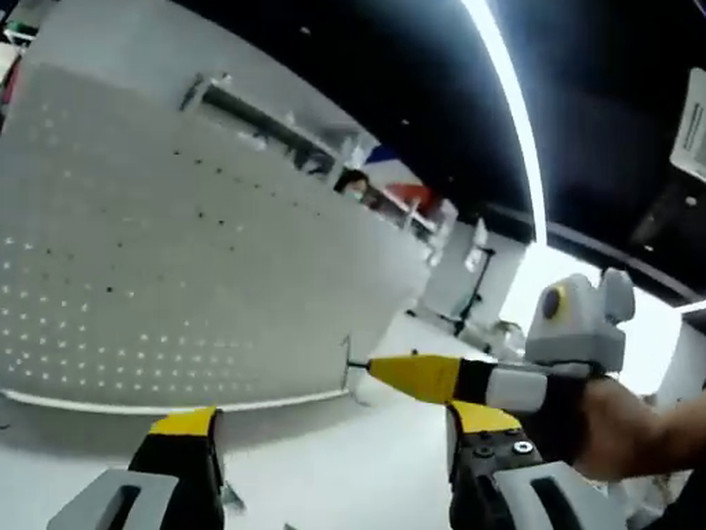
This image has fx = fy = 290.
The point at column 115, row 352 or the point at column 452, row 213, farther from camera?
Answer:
point at column 452, row 213
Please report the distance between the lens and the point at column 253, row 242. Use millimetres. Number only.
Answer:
334
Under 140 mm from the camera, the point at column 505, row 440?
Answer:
Yes
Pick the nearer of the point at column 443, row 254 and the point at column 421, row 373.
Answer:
point at column 421, row 373
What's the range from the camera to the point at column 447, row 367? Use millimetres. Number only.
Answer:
137
